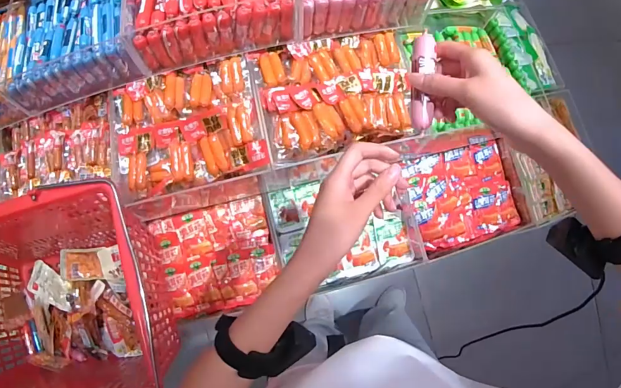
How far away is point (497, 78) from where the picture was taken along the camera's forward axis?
0.875ft

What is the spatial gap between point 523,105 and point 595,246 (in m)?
0.141

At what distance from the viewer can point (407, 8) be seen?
601 millimetres

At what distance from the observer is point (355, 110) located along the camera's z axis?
0.639 meters

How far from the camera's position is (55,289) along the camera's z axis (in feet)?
2.255

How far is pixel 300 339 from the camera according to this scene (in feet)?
1.263

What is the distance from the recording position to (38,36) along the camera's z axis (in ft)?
1.818

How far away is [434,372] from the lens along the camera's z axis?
39.6 cm

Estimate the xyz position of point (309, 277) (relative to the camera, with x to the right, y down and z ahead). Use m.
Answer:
(-0.002, 0.072, 0.333)

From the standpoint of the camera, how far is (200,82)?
638 millimetres

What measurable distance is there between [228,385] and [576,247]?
34.3 centimetres

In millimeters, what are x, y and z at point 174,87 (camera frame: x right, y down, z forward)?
(-238, -178, 628)

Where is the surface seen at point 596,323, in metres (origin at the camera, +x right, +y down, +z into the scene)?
(0.707, 0.350, 0.750)

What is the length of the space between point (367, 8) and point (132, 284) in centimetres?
54.4

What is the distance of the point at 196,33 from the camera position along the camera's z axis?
56.0cm
